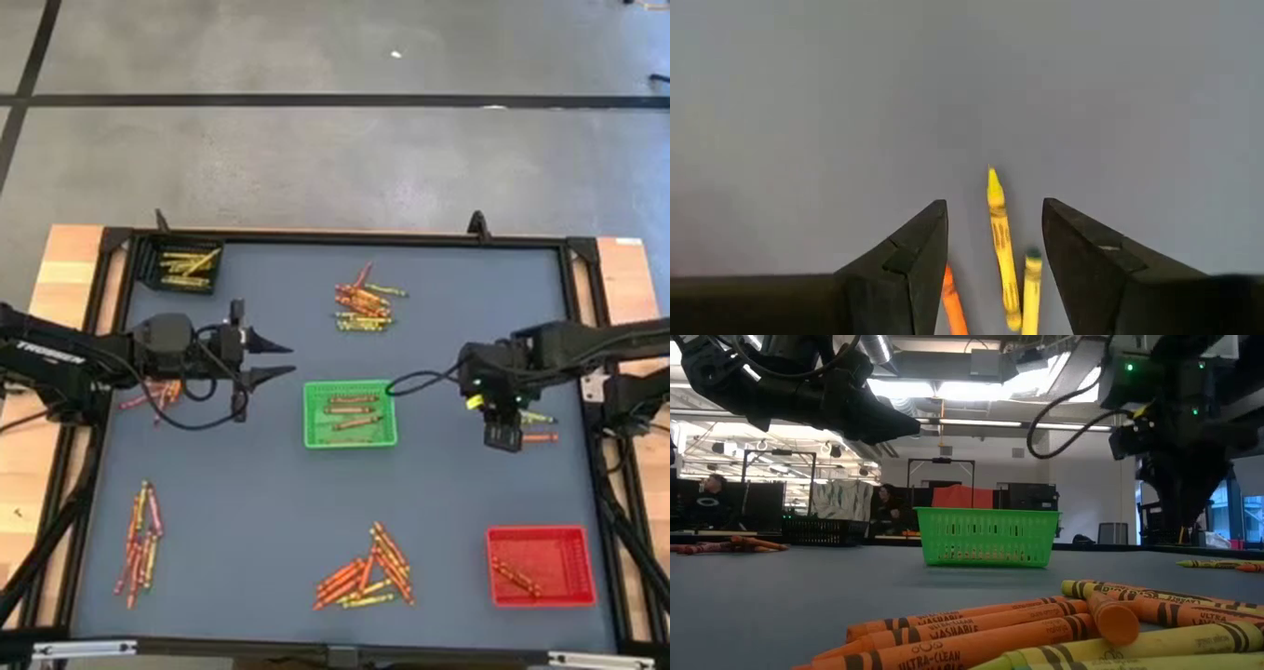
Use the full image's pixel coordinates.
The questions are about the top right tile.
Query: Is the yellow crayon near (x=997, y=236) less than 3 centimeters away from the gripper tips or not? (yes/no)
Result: no
